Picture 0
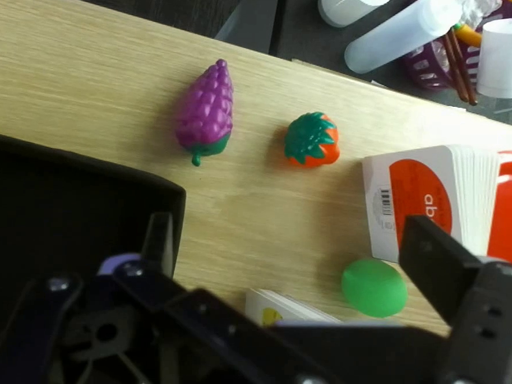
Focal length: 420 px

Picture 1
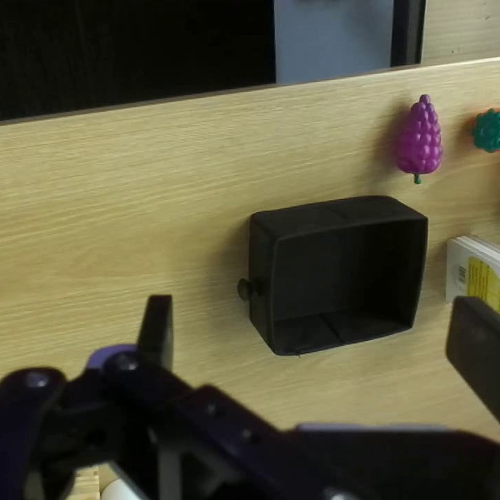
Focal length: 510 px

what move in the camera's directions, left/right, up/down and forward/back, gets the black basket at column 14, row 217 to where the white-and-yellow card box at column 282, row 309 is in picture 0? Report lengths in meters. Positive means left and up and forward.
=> -0.191, -0.063, -0.011
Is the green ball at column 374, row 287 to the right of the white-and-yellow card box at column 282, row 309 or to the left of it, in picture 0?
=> right
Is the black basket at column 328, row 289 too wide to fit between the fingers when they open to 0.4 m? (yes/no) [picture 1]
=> No
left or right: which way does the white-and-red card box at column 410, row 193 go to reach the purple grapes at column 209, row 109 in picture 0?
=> left
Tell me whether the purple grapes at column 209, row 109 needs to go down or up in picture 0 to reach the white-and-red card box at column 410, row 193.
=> down
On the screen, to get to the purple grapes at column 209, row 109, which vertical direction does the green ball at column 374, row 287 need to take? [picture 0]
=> up
